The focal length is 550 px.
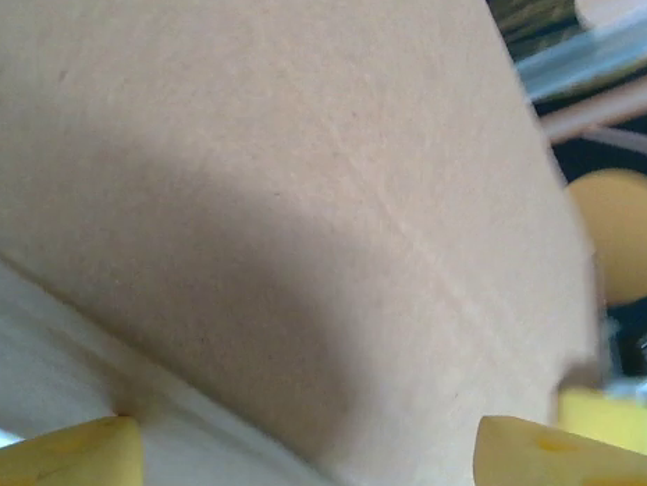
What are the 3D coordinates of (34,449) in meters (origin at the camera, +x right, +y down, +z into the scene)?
(-0.041, 0.029, 0.075)

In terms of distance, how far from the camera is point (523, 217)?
0.196 m

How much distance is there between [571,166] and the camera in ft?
2.546

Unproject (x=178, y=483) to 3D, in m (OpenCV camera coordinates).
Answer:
(-0.033, 0.054, 0.123)

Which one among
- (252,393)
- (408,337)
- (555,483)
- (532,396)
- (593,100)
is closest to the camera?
(555,483)

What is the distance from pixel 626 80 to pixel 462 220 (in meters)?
0.741

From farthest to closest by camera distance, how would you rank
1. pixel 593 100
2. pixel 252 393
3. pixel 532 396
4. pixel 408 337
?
pixel 593 100
pixel 532 396
pixel 408 337
pixel 252 393

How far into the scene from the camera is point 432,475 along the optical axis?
127mm

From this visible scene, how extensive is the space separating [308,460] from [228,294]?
32 millimetres

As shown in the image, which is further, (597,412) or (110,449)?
(597,412)

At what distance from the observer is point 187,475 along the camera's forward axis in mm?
116

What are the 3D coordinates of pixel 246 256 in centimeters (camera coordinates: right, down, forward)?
(-1.3, 0.2, 9.6)

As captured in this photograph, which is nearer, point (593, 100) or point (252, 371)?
point (252, 371)

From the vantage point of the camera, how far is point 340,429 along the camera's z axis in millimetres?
102

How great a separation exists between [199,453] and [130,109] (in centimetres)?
6.3

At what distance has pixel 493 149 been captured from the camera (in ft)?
0.595

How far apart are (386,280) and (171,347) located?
55mm

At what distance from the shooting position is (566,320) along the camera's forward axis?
0.223m

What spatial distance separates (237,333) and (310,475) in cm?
3.0

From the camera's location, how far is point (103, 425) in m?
0.083

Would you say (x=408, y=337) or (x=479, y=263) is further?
(x=479, y=263)

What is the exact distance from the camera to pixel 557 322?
213mm
